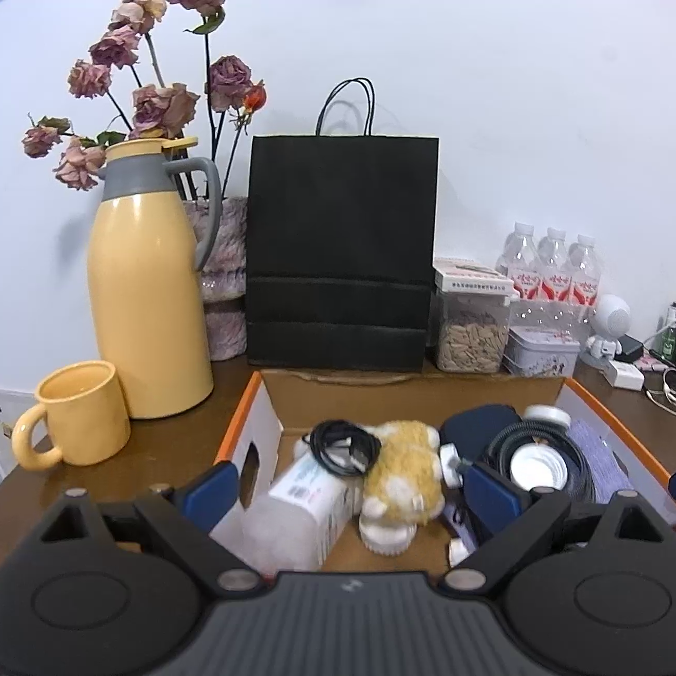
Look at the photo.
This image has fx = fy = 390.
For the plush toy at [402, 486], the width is 0.05 metres.
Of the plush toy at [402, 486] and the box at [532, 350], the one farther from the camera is the box.
